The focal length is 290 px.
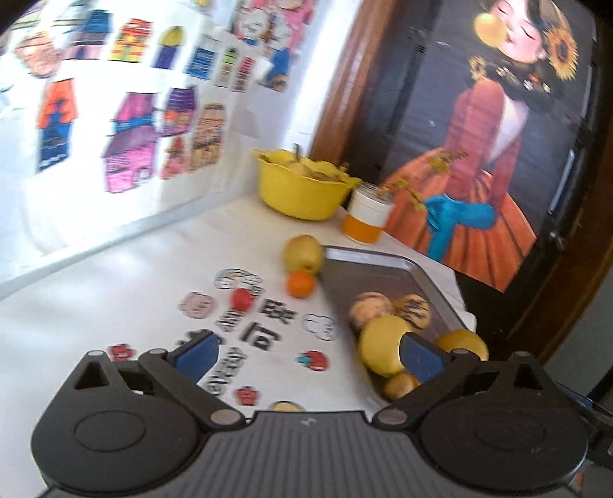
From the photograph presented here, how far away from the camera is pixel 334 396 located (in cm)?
22.5

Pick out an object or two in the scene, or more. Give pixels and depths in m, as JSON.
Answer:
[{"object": "white-and-orange cup", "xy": [367, 217], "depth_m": 0.512}, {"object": "pear", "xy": [303, 254], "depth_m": 0.345}, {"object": "small red fruit", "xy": [242, 299], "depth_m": 0.276}, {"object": "mandarin", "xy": [301, 284], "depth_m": 0.323}, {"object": "white tablecloth", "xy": [115, 291], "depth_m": 0.227}, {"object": "yellow bowl", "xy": [297, 192], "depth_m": 0.480}]

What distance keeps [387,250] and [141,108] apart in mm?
491

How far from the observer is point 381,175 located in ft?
2.67

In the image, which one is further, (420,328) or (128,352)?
(420,328)

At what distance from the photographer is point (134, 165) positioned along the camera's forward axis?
0.26 m

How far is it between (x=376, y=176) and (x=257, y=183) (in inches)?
15.74

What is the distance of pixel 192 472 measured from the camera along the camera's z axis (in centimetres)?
3.9

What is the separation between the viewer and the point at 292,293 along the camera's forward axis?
0.33m

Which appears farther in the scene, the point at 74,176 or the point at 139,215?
the point at 139,215

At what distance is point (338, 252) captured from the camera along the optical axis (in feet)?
1.48

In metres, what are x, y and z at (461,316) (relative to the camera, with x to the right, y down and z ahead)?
(0.247, 0.082, 0.405)

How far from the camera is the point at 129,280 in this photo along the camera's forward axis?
0.25 m

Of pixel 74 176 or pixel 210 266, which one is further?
pixel 210 266

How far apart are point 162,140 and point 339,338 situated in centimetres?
30.2

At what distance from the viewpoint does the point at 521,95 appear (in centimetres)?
56.8

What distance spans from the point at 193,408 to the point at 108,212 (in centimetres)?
27.6

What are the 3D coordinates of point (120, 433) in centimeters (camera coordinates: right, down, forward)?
(-4.2, 3.7, 4.5)
